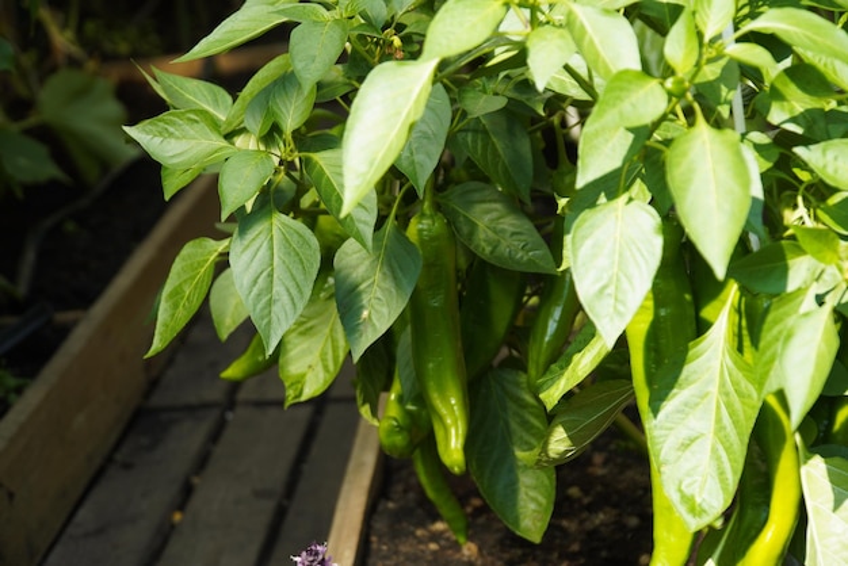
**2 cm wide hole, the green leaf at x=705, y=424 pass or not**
No.

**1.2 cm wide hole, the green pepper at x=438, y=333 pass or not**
No.

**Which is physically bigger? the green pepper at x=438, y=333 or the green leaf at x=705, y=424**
The green pepper.

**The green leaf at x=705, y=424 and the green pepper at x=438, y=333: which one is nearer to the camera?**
The green leaf.

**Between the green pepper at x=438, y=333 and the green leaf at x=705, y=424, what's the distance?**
22.7 cm.

